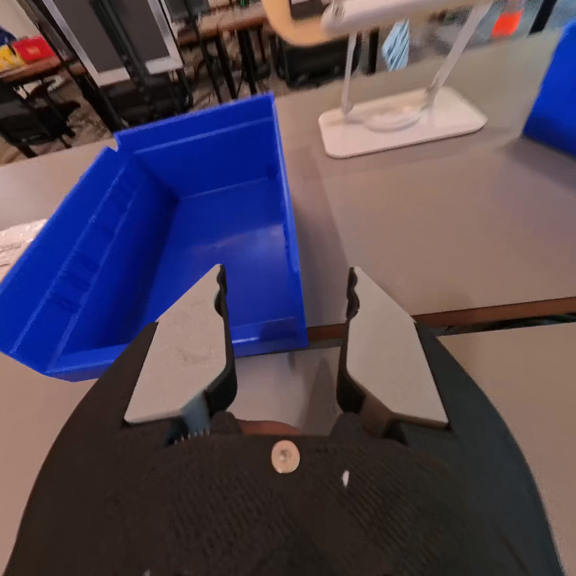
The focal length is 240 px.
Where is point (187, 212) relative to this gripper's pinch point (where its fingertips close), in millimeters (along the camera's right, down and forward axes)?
(-150, -98, 208)

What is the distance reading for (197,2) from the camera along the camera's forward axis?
1.446 meters

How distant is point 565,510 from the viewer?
0.430 ft

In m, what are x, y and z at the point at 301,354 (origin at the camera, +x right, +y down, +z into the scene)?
(0.012, 0.057, 0.207)

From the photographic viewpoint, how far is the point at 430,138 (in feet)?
1.131

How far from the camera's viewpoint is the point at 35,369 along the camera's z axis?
0.179 meters

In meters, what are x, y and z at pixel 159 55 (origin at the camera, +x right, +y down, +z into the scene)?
(-0.316, -0.571, 0.593)

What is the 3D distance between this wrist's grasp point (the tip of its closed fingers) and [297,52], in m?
1.942

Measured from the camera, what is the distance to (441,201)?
27.7 cm

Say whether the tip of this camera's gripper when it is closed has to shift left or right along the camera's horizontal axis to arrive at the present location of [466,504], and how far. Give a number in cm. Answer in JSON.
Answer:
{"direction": "right", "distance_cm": 3.3}

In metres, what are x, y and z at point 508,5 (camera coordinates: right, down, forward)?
(1.080, -1.385, 1.185)

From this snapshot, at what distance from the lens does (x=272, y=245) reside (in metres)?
0.286

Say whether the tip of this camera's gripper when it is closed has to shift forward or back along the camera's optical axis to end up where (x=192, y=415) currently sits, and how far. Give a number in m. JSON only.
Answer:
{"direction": "back", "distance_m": 0.088}

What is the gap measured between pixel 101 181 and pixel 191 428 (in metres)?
0.316

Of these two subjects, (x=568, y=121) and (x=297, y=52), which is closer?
(x=568, y=121)

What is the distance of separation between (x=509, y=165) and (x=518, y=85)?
23.1 cm

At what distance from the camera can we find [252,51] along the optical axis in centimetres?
303.3

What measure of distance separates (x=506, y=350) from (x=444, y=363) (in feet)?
0.514

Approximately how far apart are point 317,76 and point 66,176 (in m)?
1.722

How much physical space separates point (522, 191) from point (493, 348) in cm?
19.8

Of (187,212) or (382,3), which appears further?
(187,212)

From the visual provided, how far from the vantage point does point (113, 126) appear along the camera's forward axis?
2.090 metres

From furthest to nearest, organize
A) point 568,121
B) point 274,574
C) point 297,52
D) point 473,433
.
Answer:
point 297,52 > point 568,121 > point 473,433 > point 274,574

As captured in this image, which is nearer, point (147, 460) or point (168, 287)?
point (147, 460)

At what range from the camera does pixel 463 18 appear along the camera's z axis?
9.519 ft

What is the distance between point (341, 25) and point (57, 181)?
607mm

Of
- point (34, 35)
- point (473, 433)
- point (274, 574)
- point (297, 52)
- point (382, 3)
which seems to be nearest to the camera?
point (274, 574)
